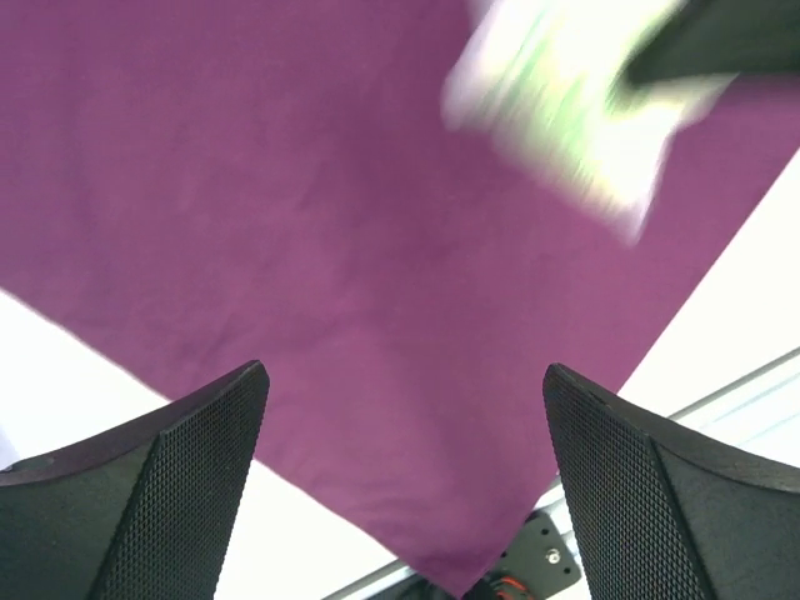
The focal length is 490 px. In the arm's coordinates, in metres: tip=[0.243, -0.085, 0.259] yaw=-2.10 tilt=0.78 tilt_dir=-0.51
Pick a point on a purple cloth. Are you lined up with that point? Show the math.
Purple cloth: pixel (238, 184)
Going straight down, the gripper lands at: (413, 305)
Error right in the picture ≈ -0.139 m
Error up in the picture ≈ 0.096 m
Picture right, in the arm's axes = (cos(yaw), sin(yaw)) = (cos(-2.10), sin(-2.10)) = (-0.505, -0.863)
Picture up, in the arm's axes = (-sin(yaw), cos(yaw)) = (0.863, -0.505)
Move = error right · picture right + error up · picture up = -0.139 · (-0.505, -0.863) + 0.096 · (0.863, -0.505) = (0.153, 0.071) m
Goal = tip + move = (0.243, -0.085) + (0.153, 0.071) = (0.396, -0.014) m
Length of the move = √(0.153² + 0.071²) = 0.169 m
Lined up (within 0.02 m)? 0.169 ≥ 0.02, so no
